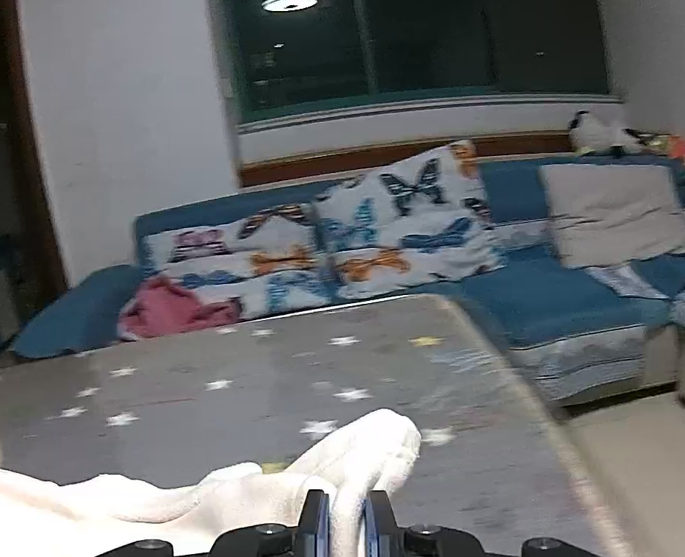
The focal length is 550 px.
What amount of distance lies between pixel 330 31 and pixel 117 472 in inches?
105.17

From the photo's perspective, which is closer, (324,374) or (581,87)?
(324,374)

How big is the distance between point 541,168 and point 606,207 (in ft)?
0.966

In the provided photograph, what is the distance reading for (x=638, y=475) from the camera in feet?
3.871

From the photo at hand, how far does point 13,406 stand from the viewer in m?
0.526

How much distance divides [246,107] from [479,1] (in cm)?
136.3

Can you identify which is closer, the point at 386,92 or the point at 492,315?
the point at 492,315

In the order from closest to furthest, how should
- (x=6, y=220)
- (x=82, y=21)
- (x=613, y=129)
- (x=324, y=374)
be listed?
(x=324, y=374), (x=82, y=21), (x=613, y=129), (x=6, y=220)

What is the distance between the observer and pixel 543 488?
0.945 feet

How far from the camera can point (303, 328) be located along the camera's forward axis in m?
0.612

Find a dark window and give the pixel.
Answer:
[411, 10]

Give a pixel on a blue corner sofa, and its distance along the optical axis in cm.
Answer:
(558, 297), 155.7 cm

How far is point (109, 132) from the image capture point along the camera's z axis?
198.4cm

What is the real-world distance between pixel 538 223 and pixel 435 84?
1113 mm

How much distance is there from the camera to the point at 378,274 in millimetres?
1814

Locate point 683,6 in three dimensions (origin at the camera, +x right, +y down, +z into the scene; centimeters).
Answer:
(154.7, -135.0, 195.5)

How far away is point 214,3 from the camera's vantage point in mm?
2073

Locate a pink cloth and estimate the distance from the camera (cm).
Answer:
(176,308), 160.8 cm

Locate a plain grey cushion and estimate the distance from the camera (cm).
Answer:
(617, 216), 189.8 cm

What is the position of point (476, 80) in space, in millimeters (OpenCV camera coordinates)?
(703, -1078, 2738)

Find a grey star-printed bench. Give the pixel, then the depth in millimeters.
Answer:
[271,393], 469 millimeters

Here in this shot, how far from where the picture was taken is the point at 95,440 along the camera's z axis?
0.425 metres
